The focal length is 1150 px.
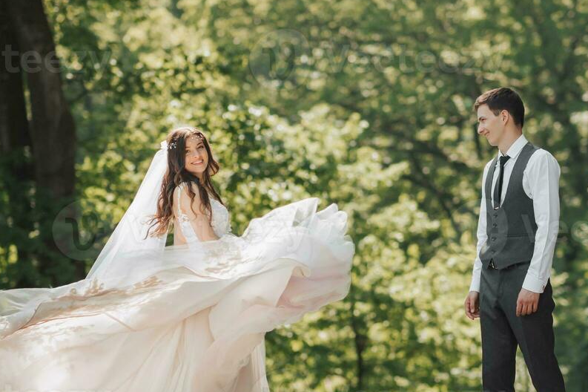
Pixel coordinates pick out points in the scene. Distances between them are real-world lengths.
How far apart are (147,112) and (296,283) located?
1605 cm

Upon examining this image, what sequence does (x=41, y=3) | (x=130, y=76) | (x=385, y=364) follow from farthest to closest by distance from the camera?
(x=385, y=364) > (x=130, y=76) > (x=41, y=3)

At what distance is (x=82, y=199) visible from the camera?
19.7 metres

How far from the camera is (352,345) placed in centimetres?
2677

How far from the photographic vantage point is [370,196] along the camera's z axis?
27.7 metres

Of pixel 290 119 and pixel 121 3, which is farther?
pixel 290 119

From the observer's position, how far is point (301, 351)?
25789 millimetres

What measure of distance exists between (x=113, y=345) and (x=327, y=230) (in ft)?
5.37

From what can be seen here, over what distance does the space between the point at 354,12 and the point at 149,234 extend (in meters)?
26.0

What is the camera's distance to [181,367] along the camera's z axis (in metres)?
7.57

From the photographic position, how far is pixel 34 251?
1689 centimetres

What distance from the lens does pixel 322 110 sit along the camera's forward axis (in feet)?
87.8

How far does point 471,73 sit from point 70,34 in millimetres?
16178

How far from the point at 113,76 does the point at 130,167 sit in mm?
2810

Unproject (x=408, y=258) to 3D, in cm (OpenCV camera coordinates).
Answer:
(293, 160, 2925)

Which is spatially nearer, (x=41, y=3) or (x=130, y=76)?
(x=41, y=3)

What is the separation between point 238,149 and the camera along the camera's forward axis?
23.4 m

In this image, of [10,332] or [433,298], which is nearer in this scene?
[10,332]

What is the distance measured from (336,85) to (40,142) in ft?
52.5

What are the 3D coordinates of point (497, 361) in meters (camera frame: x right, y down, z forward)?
(1.35, 1.09, 7.55)

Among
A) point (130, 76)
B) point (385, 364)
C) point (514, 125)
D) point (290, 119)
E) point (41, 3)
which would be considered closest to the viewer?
point (514, 125)

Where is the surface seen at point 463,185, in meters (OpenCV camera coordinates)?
(5.15, -0.31, 35.00)

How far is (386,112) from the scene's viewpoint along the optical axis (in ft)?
107
